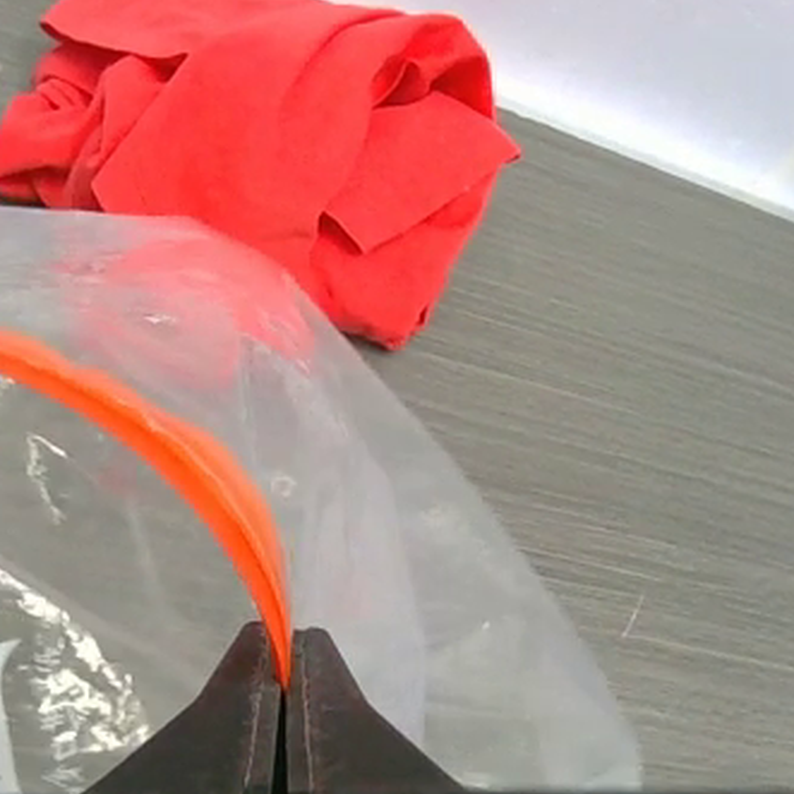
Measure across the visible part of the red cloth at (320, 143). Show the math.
Actual span: about 20.6 cm
Endpoints: (55, 39), (484, 207)
Span in the image = sqrt((484 - 55)^2 + (207 - 39)^2) = 461 px
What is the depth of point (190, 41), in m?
0.353
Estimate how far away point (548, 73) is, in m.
0.571
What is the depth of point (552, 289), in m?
0.509
